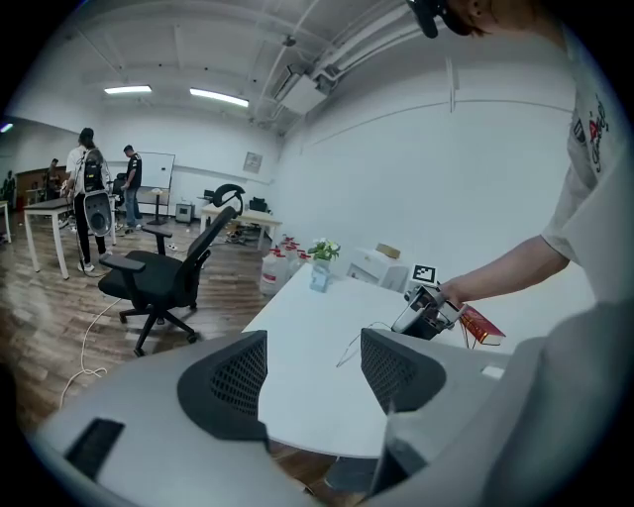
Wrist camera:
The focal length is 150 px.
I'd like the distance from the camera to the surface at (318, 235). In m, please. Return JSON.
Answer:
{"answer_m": 2.001}
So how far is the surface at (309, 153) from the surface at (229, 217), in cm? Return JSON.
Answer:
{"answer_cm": 240.6}
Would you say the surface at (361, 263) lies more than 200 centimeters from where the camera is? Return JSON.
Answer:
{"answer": false}
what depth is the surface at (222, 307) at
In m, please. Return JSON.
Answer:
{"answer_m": 1.238}
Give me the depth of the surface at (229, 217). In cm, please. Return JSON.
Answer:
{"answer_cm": 77.6}
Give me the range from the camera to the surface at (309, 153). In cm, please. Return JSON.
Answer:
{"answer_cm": 246.8}
